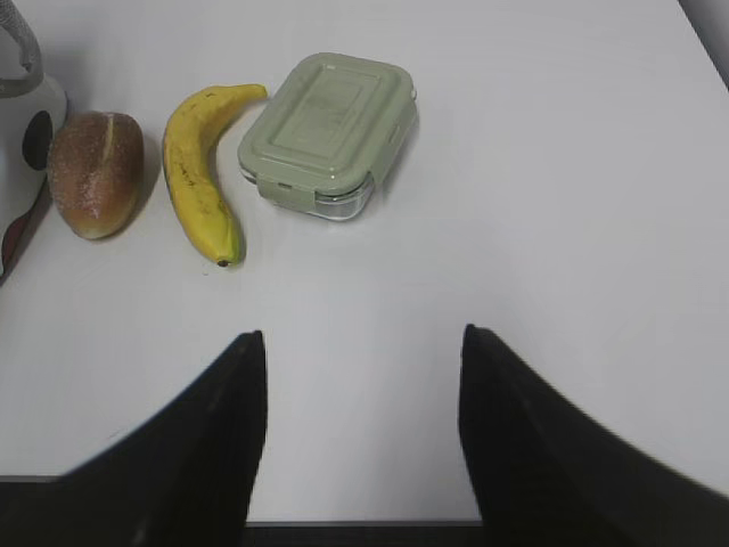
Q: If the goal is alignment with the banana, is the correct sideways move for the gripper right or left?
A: Left
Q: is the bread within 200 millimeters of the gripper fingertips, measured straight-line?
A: No
